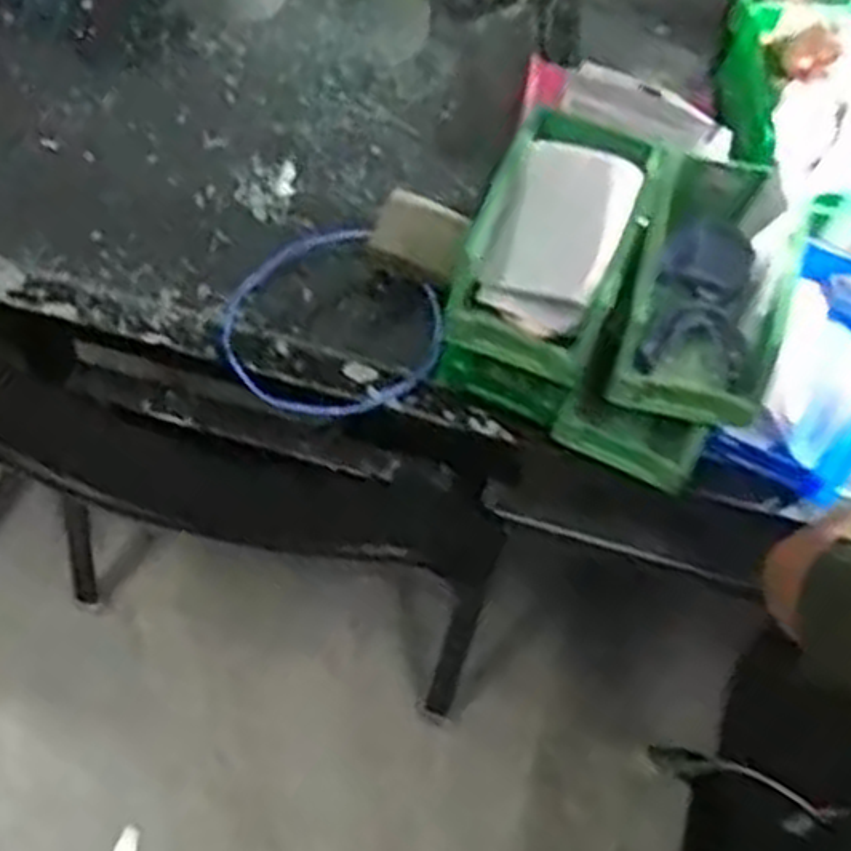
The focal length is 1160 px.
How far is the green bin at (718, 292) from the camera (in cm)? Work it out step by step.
Opposite edges: (740, 162), (676, 420)
Actual span ≈ 18.6 cm
Span in the image = √((740 − 676)² + (420 − 162)²) = 266 px
Distance = focal length × actual span ÷ span in the image = 1160 × 18.6 ÷ 266 = 81.1 cm
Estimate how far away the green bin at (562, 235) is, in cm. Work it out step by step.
Opposite edges: (589, 121), (477, 395)
Actual span ≈ 21.0 cm
Span in the image = √((589 − 477)² + (395 − 121)²) = 296 px
Distance = focal length × actual span ÷ span in the image = 1160 × 21.0 ÷ 296 = 82.3 cm
